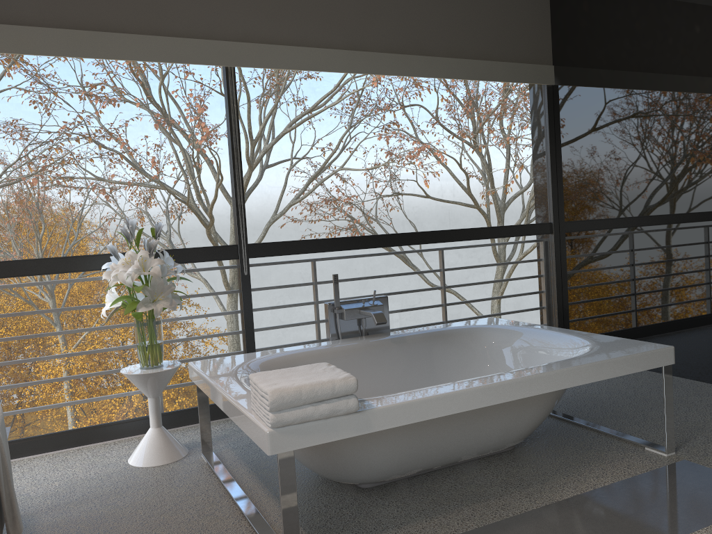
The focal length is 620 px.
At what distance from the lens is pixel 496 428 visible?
2761 millimetres

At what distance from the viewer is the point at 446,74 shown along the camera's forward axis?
448 centimetres

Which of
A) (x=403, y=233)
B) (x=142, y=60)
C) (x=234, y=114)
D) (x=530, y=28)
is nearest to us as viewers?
(x=142, y=60)

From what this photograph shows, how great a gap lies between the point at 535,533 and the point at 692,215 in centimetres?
264

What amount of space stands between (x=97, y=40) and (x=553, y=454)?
3267mm

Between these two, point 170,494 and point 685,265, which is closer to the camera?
point 170,494

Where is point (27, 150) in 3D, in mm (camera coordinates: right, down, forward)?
(-16925, -5682, 31764)

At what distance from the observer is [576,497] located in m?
2.48

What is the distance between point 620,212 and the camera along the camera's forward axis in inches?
176

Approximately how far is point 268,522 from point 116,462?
1188mm

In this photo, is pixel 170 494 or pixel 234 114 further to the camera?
pixel 234 114

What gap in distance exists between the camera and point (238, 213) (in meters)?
3.86

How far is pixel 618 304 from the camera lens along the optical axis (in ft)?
14.9

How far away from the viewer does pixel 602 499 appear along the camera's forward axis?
2.45 meters

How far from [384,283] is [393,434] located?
343cm

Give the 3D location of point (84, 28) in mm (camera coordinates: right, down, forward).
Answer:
(-1517, -1296, 3446)

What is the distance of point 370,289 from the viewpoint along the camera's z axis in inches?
227

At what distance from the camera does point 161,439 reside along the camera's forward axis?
3.20 meters

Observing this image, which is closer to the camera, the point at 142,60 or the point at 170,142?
the point at 142,60

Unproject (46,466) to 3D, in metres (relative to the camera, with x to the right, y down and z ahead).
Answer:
(-1.62, 1.07, 3.22)

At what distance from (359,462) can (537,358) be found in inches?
52.4

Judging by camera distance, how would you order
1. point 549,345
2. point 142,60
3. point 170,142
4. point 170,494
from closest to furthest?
point 170,494 < point 549,345 < point 142,60 < point 170,142

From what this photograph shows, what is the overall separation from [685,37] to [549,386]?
2.71m
